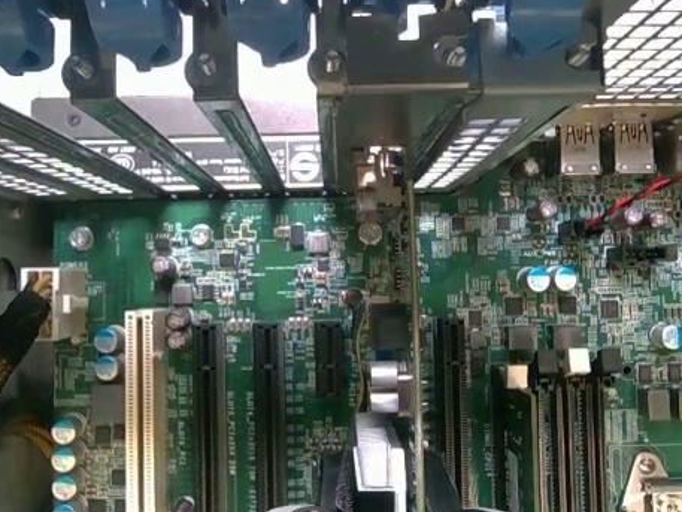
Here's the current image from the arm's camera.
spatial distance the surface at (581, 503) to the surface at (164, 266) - 162 mm
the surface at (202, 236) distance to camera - 203 mm
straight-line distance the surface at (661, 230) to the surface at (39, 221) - 218 mm
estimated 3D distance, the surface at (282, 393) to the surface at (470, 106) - 128 mm
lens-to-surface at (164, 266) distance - 194 mm
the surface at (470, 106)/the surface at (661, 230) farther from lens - the surface at (661, 230)
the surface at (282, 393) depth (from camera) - 200 mm
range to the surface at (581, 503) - 199 mm
